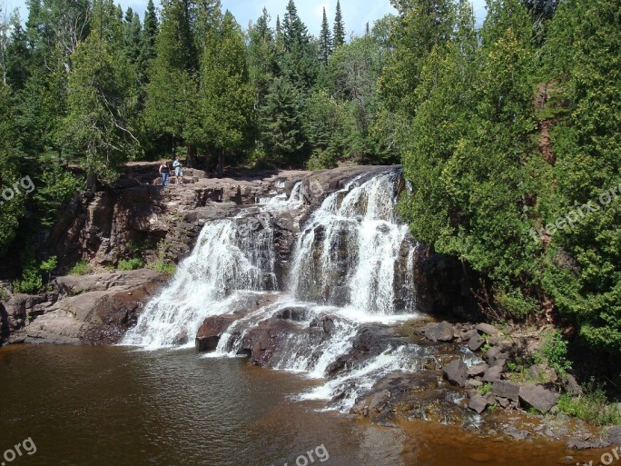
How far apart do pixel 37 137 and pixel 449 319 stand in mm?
24040

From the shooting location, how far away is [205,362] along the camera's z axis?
18875mm

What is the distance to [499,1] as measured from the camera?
22.8 m

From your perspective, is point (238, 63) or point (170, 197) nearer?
point (170, 197)

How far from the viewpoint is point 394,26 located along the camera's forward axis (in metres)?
30.6

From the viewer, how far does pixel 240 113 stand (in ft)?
113

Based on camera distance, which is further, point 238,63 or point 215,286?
point 238,63

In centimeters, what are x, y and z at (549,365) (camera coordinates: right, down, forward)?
(674, 374, 1475)

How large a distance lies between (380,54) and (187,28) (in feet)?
62.0

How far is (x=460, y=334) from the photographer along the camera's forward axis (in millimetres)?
17762

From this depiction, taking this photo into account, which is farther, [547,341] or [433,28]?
[433,28]

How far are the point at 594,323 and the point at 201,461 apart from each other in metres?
10.0

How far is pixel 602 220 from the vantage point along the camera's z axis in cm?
1208

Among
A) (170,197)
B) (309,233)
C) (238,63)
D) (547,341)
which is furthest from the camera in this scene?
(238,63)

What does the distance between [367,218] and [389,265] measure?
3327mm

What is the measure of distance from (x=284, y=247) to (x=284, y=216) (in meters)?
1.91

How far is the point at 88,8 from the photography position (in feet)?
119

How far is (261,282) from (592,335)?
15.3m

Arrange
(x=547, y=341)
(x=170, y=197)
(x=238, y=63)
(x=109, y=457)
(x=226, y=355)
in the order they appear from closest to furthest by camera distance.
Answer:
1. (x=109, y=457)
2. (x=547, y=341)
3. (x=226, y=355)
4. (x=170, y=197)
5. (x=238, y=63)

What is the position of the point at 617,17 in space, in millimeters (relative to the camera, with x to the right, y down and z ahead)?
(7739, -5419, 13398)

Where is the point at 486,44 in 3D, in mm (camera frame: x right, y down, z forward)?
(6381, -6863, 19178)

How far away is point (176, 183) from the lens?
3108 centimetres

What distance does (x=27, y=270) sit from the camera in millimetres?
24410
